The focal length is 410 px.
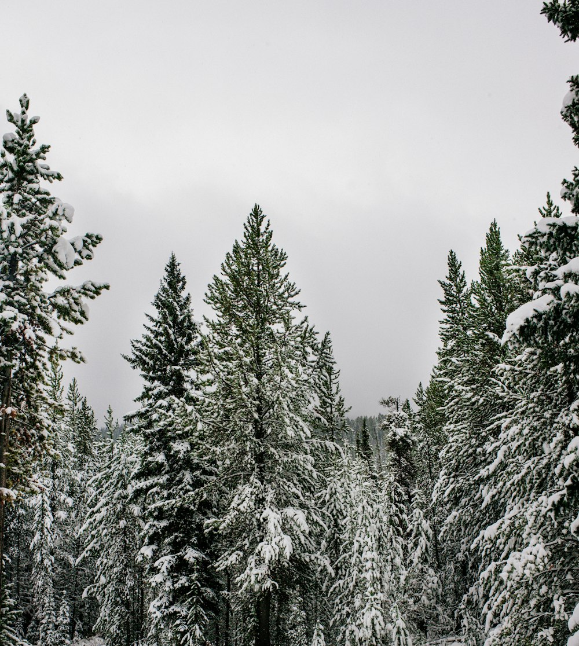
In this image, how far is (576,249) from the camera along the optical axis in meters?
6.33

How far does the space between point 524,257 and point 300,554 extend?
39.5ft

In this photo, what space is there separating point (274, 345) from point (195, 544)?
7911 mm

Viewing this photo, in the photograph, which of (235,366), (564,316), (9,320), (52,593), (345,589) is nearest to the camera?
(564,316)

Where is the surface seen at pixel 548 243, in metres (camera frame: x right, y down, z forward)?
(4.06, -1.25, 6.38)

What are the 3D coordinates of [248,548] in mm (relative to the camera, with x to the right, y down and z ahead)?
(-1285, 7098, 12781)

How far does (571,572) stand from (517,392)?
17.7 ft

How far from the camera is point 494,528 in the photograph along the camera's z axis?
34.1 feet

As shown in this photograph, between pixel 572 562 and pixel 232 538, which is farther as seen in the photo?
pixel 232 538

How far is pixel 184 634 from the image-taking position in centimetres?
1338

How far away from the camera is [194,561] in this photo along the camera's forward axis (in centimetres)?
1395

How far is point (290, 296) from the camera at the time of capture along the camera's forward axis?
50.1 ft

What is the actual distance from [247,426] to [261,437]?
106 centimetres

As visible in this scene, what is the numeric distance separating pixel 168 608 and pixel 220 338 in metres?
9.25

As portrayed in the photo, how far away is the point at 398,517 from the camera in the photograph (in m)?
23.1

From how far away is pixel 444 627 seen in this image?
2100 cm

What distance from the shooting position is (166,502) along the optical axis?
553 inches

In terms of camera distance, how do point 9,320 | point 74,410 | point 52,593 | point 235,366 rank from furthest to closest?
1. point 74,410
2. point 52,593
3. point 235,366
4. point 9,320

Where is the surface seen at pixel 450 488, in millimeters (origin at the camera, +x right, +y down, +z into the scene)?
(6497, 6685, 16422)

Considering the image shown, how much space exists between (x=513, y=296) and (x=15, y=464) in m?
16.4

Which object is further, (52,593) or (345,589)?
(52,593)

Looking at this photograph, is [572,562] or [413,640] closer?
[572,562]

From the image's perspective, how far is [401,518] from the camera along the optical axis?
76.9 ft
